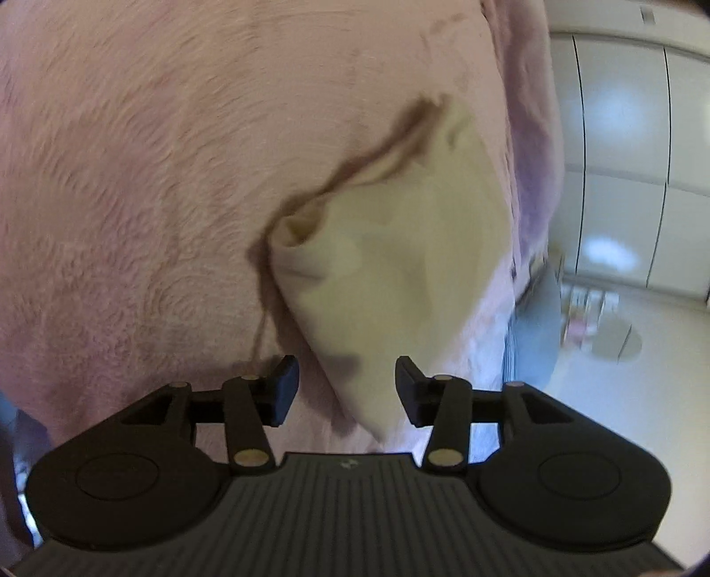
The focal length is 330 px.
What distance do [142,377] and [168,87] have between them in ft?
0.397

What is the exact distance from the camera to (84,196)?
8.7 centimetres

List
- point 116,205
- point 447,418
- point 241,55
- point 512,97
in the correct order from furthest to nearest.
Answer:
1. point 512,97
2. point 241,55
3. point 116,205
4. point 447,418

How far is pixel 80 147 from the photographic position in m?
0.080

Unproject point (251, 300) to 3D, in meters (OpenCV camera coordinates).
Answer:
(-0.048, 0.005, 0.160)

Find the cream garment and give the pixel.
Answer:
(391, 275)

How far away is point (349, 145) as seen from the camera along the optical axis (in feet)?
0.647

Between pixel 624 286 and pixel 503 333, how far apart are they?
1.968m

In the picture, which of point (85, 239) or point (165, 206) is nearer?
point (85, 239)

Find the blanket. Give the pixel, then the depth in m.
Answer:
(133, 178), 0.101 m

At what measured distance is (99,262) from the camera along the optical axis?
0.098m

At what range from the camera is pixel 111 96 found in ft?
0.271

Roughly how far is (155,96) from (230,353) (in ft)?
0.402

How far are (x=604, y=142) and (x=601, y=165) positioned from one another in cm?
16.3

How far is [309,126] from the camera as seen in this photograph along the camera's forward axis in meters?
0.169

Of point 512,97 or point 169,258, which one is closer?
point 169,258

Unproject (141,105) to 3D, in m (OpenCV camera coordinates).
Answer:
(-0.079, -0.070, 0.094)

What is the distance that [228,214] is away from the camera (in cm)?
14.1

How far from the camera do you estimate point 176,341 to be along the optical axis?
0.131 m
